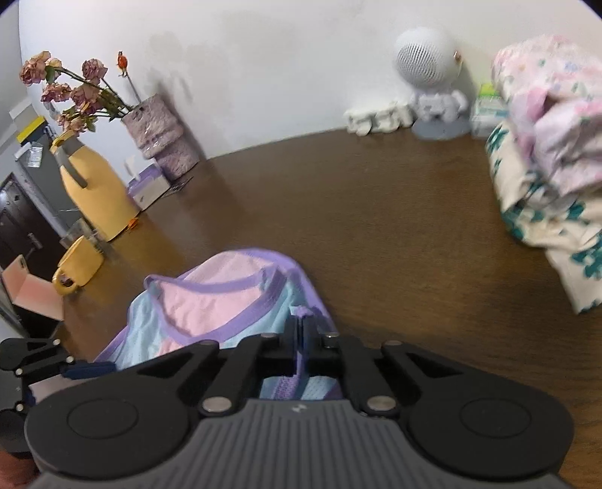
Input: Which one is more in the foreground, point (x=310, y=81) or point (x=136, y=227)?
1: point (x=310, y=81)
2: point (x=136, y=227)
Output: 1
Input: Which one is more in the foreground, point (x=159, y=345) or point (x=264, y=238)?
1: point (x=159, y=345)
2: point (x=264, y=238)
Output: 1
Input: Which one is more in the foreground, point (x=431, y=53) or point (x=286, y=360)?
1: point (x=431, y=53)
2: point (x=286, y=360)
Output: 2
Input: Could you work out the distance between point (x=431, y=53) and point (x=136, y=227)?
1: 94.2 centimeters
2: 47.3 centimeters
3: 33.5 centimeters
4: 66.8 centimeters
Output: 4
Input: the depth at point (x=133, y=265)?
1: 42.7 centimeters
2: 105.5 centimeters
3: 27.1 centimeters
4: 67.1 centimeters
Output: 1
